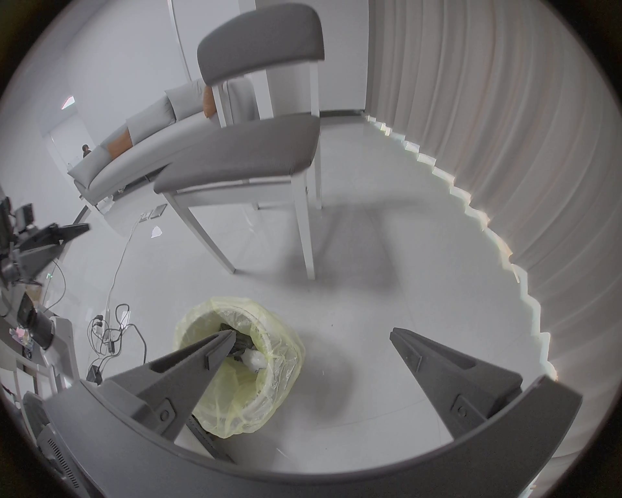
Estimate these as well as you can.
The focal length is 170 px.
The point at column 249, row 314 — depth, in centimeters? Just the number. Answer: 31.2
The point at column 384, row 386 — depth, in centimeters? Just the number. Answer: 38.8
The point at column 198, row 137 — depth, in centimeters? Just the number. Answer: 111.8
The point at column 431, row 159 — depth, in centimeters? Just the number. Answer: 104.4
